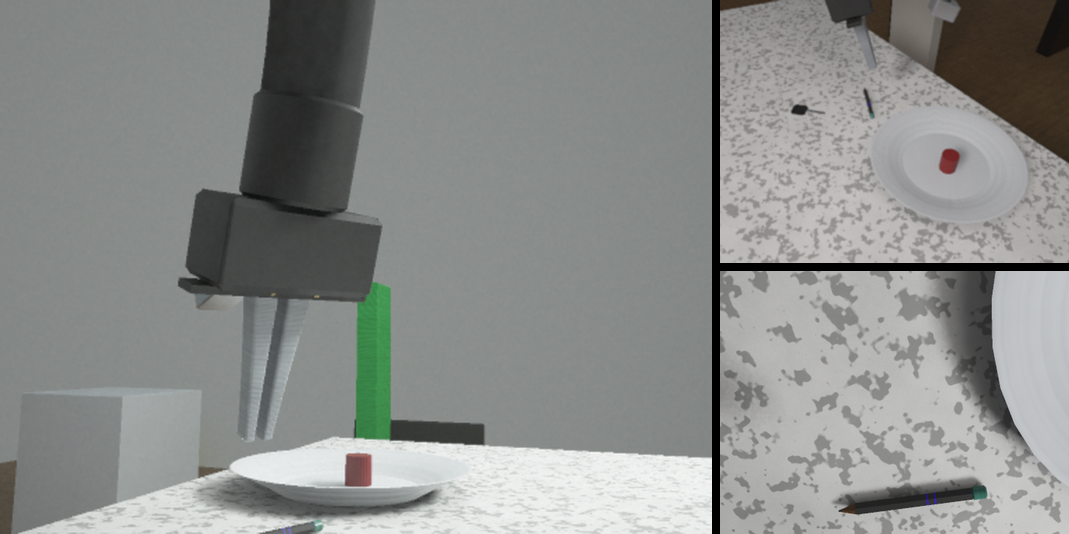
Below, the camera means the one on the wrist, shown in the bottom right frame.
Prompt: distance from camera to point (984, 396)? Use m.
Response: 0.169 meters, roughly.

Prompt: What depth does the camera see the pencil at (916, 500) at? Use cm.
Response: It's about 18.0 centimeters away.

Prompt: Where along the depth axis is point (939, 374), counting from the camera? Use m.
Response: 0.169 meters or so.

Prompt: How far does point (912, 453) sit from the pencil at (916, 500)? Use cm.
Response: approx 2.9 centimeters

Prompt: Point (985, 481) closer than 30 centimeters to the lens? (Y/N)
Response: Y

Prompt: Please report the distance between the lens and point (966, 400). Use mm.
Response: Estimated at 171 millimeters.

